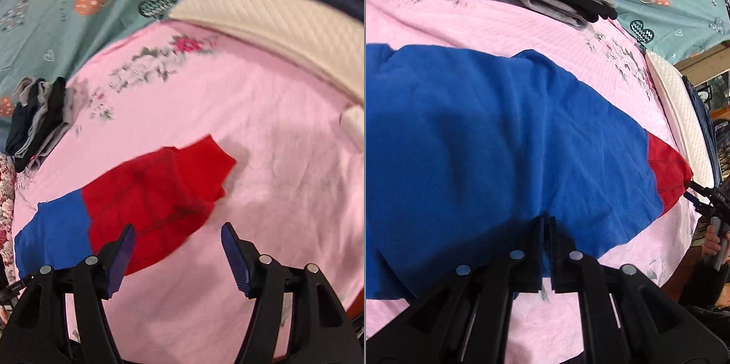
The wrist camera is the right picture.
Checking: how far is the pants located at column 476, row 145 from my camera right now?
It's about 9.9 cm away.
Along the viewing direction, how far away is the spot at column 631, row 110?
Estimated at 29.4 cm.
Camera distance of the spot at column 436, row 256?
It's roughly 7.7 cm from the lens.
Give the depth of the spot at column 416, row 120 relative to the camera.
About 7.6 cm.
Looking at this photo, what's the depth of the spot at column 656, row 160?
Somewhere near 26.2 cm.
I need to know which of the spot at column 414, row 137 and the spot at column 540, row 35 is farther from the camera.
That's the spot at column 540, row 35.
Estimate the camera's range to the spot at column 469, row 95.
The camera is 9.9 cm from the spot at column 469, row 95.
